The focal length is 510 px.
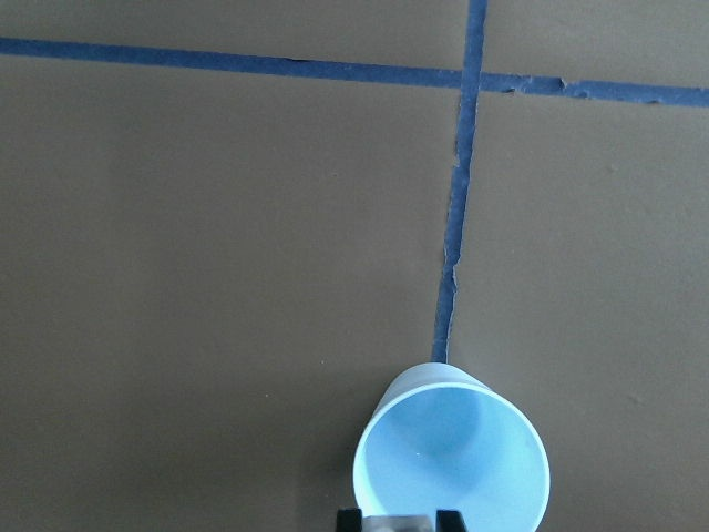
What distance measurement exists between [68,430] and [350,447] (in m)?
0.167

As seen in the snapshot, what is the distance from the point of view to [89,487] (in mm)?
301

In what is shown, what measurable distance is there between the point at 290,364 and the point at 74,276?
13.6 cm

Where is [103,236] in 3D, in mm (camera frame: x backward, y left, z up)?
(-296, 146, 16)

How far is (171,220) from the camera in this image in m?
0.292

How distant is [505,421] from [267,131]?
196 millimetres

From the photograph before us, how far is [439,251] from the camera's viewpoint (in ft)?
0.926

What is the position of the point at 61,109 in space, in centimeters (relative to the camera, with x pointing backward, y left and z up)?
(-29.5, 17.0, 9.0)

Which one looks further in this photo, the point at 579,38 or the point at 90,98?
the point at 90,98

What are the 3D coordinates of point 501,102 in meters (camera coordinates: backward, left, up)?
(-0.277, -0.079, 0.088)

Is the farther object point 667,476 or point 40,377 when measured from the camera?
point 40,377

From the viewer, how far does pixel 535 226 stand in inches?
10.94

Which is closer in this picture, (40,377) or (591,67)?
(591,67)

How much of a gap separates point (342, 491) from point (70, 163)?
0.245 m

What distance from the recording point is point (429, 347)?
284 millimetres

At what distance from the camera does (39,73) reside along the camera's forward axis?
0.968ft

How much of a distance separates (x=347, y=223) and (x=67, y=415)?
0.200 m

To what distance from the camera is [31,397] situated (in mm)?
302

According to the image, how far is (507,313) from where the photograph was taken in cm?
28.1

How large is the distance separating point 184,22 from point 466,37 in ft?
0.517

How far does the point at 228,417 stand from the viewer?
11.57 inches
